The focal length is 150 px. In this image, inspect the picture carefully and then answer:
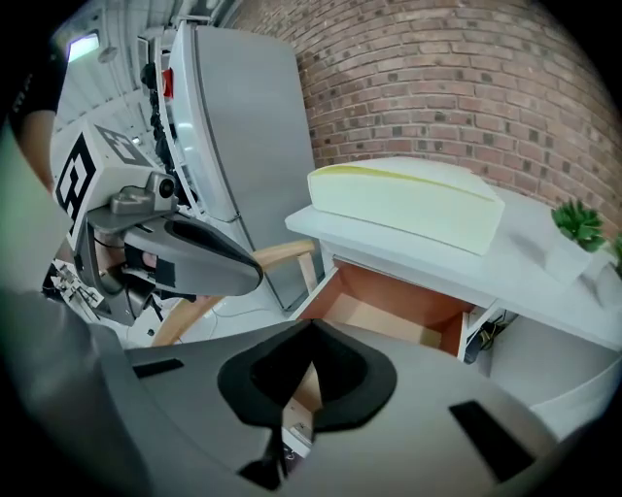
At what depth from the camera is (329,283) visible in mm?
327

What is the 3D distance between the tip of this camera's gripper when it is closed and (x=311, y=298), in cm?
19.2

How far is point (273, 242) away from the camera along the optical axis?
2.345ft

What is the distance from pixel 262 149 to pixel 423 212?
0.638 m

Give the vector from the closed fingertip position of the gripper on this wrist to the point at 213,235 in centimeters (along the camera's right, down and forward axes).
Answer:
(-9.2, -6.4, 2.5)

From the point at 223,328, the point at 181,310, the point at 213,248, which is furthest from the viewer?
the point at 223,328

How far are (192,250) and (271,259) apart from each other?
0.196m

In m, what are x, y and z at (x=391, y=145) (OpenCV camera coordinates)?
(0.352, -0.450, 0.526)

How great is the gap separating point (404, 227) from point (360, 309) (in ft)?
0.867

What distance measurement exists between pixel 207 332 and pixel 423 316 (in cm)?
123.5

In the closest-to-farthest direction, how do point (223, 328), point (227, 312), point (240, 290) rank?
point (240, 290) → point (223, 328) → point (227, 312)

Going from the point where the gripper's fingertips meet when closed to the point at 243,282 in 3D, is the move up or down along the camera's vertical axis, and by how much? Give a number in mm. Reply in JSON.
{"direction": "up", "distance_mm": 24}

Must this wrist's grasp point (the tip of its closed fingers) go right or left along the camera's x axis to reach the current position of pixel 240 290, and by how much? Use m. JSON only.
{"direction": "left", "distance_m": 0.050}

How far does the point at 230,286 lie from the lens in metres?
0.102

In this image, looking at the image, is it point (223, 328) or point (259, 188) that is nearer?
point (259, 188)

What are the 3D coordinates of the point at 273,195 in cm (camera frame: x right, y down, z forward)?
(-17.6, -23.6, 64.4)

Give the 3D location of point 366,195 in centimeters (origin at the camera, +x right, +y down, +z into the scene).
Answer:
(7.0, -6.4, 17.3)

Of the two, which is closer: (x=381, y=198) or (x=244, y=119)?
(x=381, y=198)

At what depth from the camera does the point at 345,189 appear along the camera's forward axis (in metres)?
0.191

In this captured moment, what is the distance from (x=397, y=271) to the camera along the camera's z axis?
0.691 feet

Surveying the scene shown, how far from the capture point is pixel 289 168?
0.664 metres

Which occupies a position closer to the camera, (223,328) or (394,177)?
(394,177)

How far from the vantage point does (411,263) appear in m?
0.128

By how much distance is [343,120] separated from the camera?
0.589m

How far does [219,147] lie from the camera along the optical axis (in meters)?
0.407

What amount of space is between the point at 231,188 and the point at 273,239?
30.6cm

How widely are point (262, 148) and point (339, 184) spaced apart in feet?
1.745
